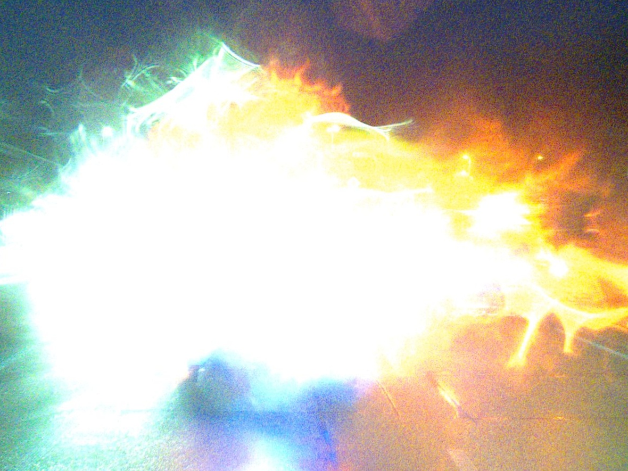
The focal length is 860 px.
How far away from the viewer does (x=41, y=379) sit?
27.8ft

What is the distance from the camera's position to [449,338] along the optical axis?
460 inches

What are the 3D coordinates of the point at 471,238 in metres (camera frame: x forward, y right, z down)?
(11.91, 2.18, 0.04)

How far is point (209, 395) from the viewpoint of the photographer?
767 centimetres

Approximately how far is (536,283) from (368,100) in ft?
135

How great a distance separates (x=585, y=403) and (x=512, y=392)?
0.76 meters

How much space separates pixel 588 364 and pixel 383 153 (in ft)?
142

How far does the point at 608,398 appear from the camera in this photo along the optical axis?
7.69 m

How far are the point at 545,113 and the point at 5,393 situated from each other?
36.2m

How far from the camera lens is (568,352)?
34.8ft

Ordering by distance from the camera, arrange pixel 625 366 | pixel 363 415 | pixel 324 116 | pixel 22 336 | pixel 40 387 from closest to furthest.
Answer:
pixel 363 415, pixel 40 387, pixel 625 366, pixel 22 336, pixel 324 116

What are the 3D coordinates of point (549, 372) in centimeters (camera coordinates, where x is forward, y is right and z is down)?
(905, 247, 137)

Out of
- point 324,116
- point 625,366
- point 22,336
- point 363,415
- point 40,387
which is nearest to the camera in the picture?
point 363,415

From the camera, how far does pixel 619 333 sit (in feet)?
40.5

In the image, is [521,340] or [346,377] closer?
[346,377]

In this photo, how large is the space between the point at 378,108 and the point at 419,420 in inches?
1812

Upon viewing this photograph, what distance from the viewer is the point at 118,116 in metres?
17.4

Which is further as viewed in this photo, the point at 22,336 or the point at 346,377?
the point at 22,336

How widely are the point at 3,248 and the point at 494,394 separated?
2416 centimetres

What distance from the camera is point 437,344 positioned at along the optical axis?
37.3 ft

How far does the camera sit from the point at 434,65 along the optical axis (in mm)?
51443

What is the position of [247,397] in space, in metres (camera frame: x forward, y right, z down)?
(7.60, -0.58, 1.37)

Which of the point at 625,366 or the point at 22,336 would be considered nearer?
the point at 625,366
